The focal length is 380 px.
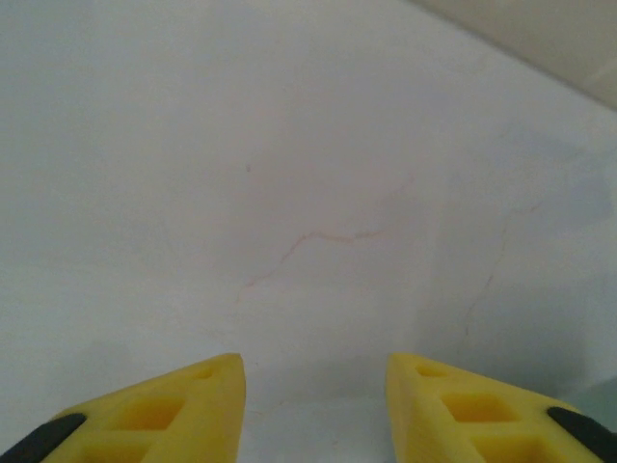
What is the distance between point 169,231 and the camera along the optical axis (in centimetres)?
21.9

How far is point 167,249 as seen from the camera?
215mm

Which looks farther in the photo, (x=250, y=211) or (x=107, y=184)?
(x=250, y=211)

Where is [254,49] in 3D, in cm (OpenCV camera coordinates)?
(-4.2, -14.0, 29.2)

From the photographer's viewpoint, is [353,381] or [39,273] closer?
[39,273]

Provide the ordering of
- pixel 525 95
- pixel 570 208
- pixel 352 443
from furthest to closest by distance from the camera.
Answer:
pixel 525 95, pixel 570 208, pixel 352 443

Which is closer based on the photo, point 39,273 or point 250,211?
point 39,273

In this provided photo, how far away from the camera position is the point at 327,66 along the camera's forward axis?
324mm

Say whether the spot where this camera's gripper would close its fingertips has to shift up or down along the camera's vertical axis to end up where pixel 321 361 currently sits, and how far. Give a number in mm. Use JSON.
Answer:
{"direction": "down", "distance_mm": 47}

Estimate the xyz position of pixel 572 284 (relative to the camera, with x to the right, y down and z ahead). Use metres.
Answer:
(0.278, 0.056, 0.396)

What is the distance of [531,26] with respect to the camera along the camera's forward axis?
0.488m

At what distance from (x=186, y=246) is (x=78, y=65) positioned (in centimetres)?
12.6

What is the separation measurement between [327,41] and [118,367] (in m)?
0.299

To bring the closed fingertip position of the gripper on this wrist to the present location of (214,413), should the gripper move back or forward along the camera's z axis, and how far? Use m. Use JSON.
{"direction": "back", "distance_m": 0.024}

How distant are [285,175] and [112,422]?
0.219 m

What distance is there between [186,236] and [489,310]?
25.7cm

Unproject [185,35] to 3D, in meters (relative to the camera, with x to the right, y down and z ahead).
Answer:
(-0.087, -0.138, 0.266)

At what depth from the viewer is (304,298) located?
24.6cm

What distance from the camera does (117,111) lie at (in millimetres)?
226

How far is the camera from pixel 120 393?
0.236ft

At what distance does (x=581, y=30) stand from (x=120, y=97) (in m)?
0.575

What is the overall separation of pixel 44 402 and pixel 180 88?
194mm

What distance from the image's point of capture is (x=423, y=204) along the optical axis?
1.071ft

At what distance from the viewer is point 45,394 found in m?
0.170

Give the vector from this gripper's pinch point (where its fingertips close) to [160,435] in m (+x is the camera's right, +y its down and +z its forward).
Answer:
(-0.025, -0.003, -0.035)

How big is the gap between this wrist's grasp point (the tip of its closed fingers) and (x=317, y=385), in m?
0.151

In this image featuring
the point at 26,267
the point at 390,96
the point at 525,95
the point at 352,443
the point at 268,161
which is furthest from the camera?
the point at 525,95
